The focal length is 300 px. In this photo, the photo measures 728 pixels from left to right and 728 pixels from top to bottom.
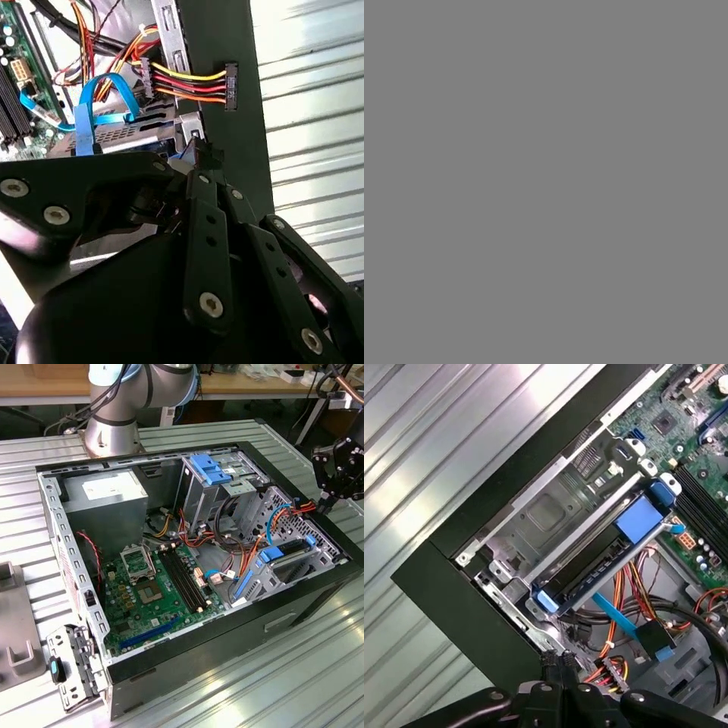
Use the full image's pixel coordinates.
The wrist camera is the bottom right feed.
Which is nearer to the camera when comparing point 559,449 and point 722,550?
point 559,449

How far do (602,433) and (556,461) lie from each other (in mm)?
44

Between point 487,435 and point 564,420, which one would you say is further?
point 487,435

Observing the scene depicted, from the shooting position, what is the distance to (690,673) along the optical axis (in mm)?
362

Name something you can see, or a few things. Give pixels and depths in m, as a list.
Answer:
- disk (593, 570): 0.211 m

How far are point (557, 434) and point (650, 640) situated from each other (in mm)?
128

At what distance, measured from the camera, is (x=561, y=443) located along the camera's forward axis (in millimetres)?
186

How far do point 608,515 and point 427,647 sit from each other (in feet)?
0.944

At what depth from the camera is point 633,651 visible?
36.8 centimetres

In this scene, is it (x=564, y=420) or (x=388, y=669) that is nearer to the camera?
(x=564, y=420)

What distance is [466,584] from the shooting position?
0.618ft

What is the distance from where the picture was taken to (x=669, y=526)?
299mm

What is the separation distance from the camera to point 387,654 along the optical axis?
1.200ft

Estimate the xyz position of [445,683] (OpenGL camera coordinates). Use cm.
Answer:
(-12.7, -17.4, -36.9)

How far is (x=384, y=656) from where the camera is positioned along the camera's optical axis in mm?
366

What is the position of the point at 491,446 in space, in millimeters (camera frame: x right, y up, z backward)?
(-66, 120, -358)

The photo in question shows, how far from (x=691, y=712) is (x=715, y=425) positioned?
0.341 m

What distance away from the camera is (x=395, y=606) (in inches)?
14.34
